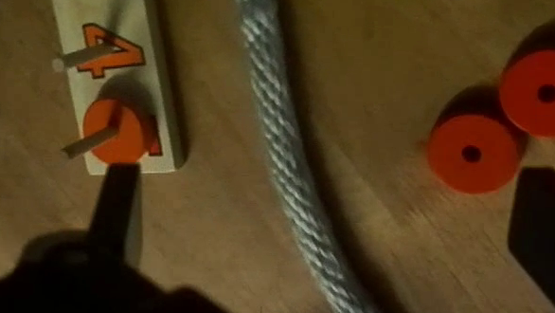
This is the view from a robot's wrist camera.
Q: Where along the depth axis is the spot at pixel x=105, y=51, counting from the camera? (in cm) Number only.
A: 33.6
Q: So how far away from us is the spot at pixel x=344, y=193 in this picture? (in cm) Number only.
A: 33.6
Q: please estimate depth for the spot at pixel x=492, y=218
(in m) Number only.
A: 0.317
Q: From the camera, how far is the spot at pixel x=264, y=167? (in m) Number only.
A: 0.346
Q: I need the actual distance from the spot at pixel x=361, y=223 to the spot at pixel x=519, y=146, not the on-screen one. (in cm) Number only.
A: 8.0
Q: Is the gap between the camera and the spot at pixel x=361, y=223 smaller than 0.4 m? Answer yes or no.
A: yes
